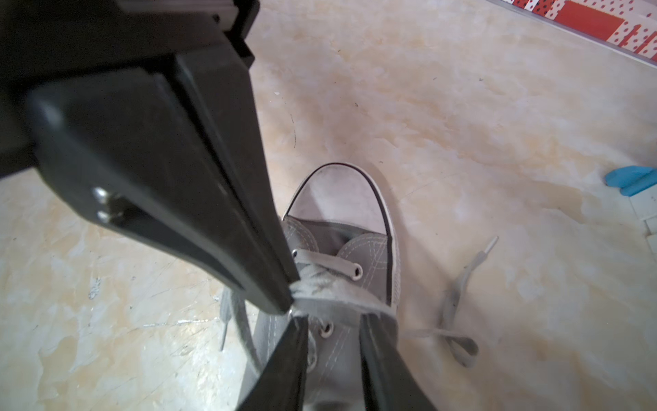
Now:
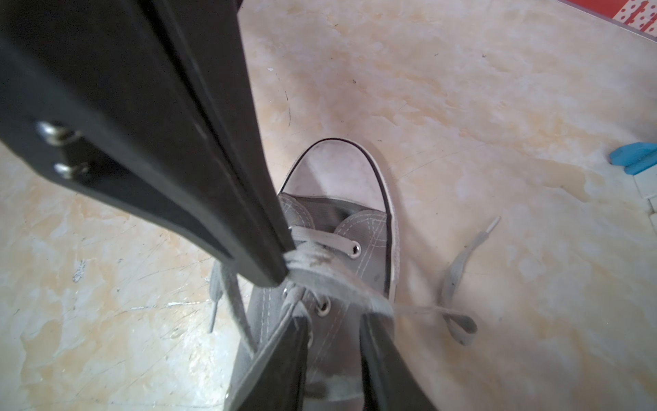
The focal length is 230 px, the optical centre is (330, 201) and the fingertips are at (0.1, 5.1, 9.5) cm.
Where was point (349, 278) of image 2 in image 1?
[350, 299]
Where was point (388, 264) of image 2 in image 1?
[389, 285]
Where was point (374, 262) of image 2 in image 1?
[375, 283]
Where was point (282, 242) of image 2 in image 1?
[288, 274]
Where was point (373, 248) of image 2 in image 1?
[374, 270]
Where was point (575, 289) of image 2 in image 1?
[573, 311]
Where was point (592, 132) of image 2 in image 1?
[588, 154]
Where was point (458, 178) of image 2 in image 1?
[457, 199]
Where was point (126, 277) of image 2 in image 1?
[139, 295]
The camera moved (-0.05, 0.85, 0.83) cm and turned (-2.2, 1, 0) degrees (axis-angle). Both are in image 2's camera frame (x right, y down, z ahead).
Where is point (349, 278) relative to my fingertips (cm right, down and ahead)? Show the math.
In image 1: (350, 299)
Lens distortion: small, but non-square pixels can throw off triangulation
Estimated depth: about 8.7 cm
Right of the camera: about 0.7 cm
Down from the camera: about 2.7 cm
From the fingertips = (right, down, depth) - fingertips = (0.7, 2.7, 8.7) - (0.1, 5.1, 9.5) = (0.6, -2.4, -0.8) cm
Between the fingers? no
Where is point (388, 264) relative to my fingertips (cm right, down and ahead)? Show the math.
In image 1: (389, 285)
Lens distortion: small, but non-square pixels can throw off triangulation
Estimated depth: about 13.3 cm
Right of the camera: about 3.4 cm
Down from the camera: about 3.4 cm
From the fingertips = (right, down, depth) - fingertips = (3.4, 3.4, 13.3) - (0.1, 5.1, 9.5) = (3.3, -1.7, 3.8) cm
Between the fingers? no
